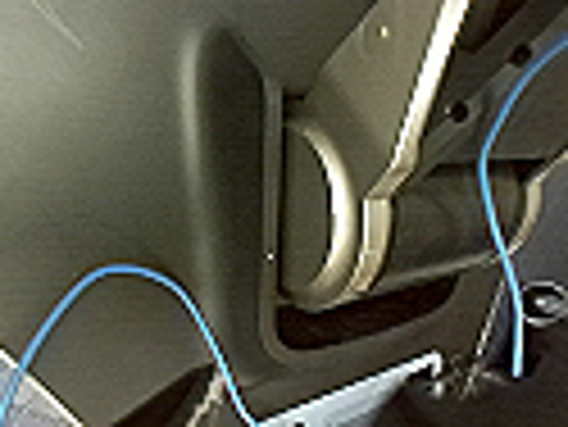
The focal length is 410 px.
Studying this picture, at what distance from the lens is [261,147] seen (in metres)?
0.231

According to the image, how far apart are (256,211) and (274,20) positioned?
0.570 feet

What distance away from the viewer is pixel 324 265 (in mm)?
217

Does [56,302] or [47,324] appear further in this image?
[56,302]

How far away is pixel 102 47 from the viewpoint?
0.220m

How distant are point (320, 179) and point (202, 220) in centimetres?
8.2

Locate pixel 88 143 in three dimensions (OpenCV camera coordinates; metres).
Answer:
(-0.106, -0.038, 0.217)

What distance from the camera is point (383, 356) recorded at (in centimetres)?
35.3

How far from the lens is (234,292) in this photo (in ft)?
0.841

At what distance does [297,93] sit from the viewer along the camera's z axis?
13.03 inches

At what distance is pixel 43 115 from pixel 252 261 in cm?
13.7

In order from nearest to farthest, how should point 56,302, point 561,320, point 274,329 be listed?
point 56,302
point 274,329
point 561,320

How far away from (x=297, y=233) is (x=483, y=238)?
0.119m

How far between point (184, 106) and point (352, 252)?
0.131m

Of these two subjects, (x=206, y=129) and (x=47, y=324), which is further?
(x=206, y=129)

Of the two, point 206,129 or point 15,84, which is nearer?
point 15,84

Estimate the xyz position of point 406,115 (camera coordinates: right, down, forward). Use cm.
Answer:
(5.5, -4.4, 18.8)

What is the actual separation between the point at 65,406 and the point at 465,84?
267 millimetres

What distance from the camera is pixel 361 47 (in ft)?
0.667

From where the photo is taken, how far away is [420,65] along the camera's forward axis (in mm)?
182

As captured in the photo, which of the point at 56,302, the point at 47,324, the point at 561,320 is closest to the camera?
the point at 47,324

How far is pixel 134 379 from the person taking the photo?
0.237 meters

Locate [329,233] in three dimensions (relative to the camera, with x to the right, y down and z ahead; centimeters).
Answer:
(2.3, 1.1, 21.3)
